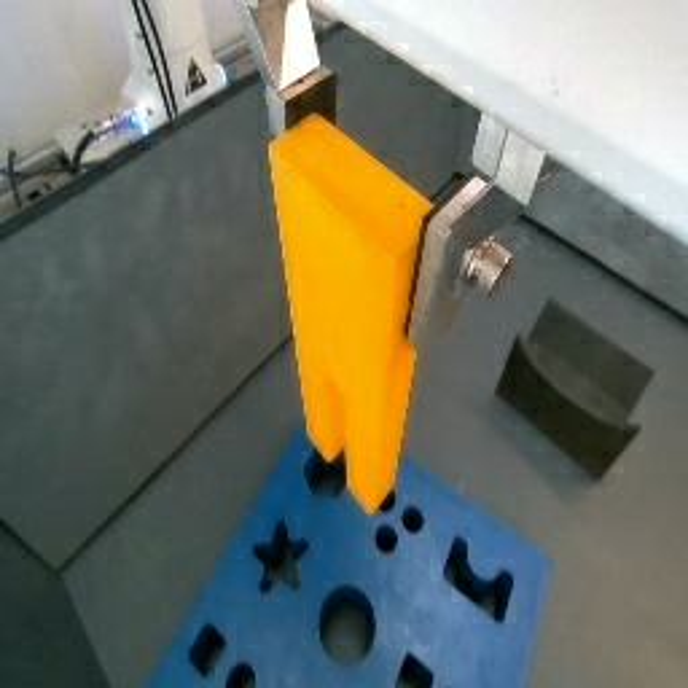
**Question:** Depth check: is the spot at (361, 514) in front of the spot at (659, 313) from the camera's point of view?
**Answer:** Yes.

**Question:** Report the depth value at the spot at (278, 339).
**Answer:** About 49.9 centimeters.

**Question:** Would the spot at (251, 366) be farther from the viewpoint than the spot at (606, 267)?
**Answer:** No.

